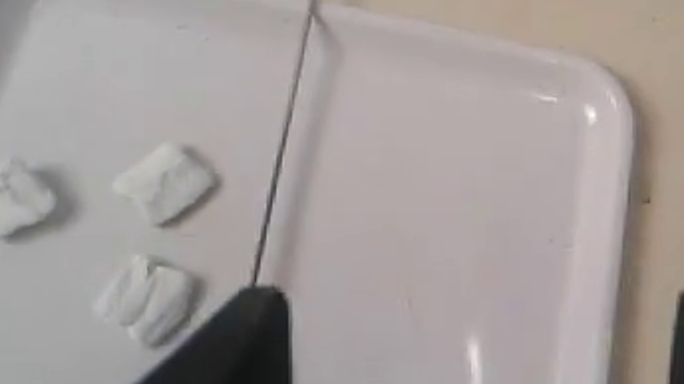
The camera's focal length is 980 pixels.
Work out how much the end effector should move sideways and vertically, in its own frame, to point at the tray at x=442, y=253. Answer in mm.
Left: 15 mm, then down: 115 mm

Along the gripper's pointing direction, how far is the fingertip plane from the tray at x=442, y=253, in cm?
23.1 cm

